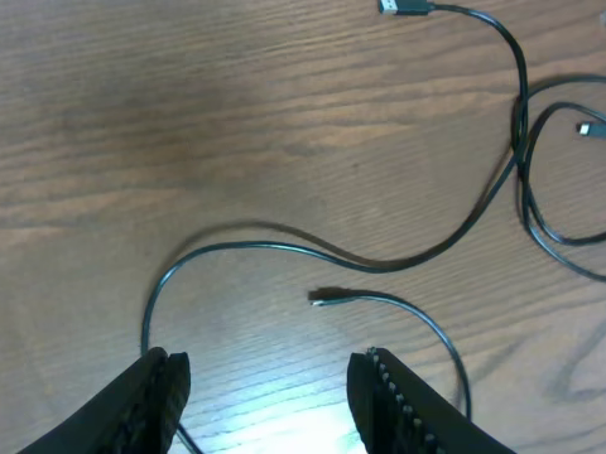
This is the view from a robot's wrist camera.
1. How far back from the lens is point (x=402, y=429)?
~0.079 m
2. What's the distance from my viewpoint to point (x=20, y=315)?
~0.255 m
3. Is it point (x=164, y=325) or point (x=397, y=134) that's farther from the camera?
point (x=397, y=134)
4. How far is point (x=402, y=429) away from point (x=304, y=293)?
~0.216 m
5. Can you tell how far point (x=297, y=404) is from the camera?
~0.282 m
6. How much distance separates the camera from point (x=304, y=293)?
~0.294 m
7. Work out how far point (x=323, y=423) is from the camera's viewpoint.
~0.284 m
